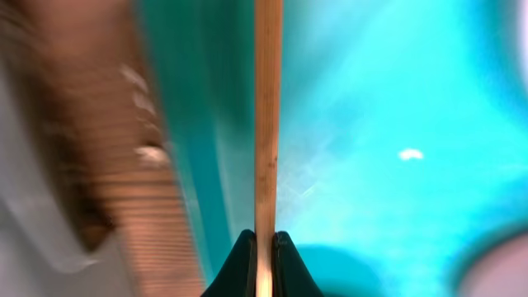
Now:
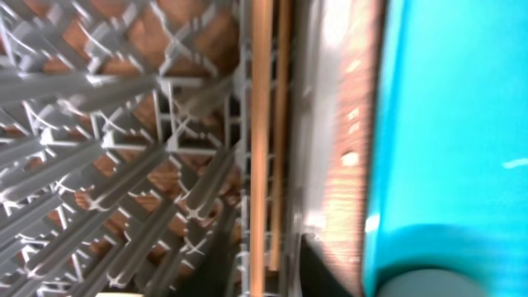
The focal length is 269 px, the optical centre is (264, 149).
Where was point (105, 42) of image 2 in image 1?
out of view
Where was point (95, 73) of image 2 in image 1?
out of view
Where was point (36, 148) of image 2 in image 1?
out of view
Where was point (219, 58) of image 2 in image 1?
out of view
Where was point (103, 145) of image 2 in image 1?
out of view
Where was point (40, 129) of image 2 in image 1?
out of view
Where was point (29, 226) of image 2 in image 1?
out of view
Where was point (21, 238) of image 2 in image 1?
out of view
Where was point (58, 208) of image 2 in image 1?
out of view
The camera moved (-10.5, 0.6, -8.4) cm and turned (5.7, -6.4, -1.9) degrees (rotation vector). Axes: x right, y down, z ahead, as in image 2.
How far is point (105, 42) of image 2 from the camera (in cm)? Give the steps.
Same point in image 1: out of view, so can't triangulate
Depth by eye ≈ 16.8 cm
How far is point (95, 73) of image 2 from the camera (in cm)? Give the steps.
Same point in image 1: out of view, so can't triangulate
Depth by eye ≈ 18.9 cm
